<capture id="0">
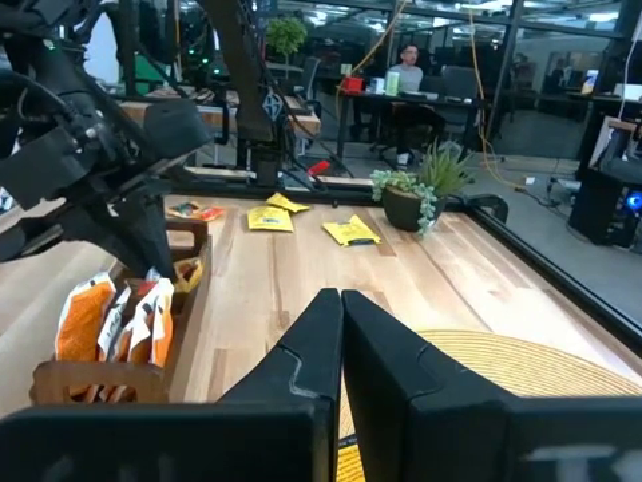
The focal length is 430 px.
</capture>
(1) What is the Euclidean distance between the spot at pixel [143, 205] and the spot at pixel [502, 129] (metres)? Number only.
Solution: 4.96
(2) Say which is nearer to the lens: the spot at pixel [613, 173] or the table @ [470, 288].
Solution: table @ [470, 288]
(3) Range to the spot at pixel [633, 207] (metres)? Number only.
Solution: 3.12
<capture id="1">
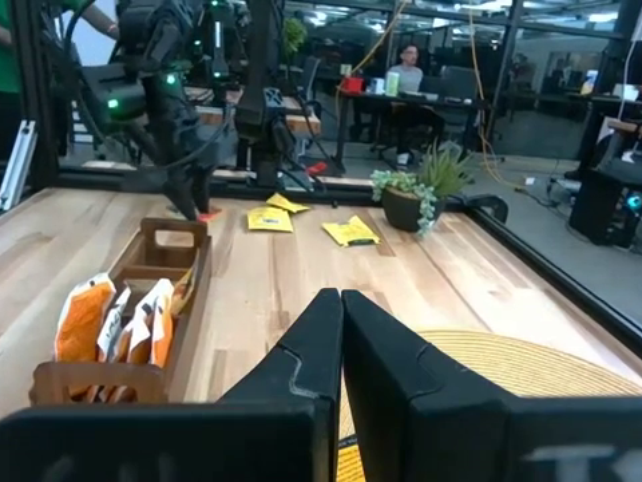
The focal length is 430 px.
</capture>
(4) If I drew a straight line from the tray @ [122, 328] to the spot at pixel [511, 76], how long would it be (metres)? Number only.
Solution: 5.00
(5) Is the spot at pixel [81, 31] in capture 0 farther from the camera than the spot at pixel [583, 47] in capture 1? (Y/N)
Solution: N.
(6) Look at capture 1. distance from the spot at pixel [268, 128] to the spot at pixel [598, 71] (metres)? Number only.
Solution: 3.97
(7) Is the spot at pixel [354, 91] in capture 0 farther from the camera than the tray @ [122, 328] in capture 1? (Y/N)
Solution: Y.
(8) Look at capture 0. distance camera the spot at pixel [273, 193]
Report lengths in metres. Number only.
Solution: 0.75
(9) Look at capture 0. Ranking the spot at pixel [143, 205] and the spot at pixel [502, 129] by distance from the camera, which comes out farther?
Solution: spot at pixel [502, 129]
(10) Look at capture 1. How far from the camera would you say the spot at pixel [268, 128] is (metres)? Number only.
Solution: 0.70
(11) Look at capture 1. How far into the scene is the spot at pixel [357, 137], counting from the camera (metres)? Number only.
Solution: 4.55
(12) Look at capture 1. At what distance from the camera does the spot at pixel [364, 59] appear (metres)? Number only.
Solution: 4.26
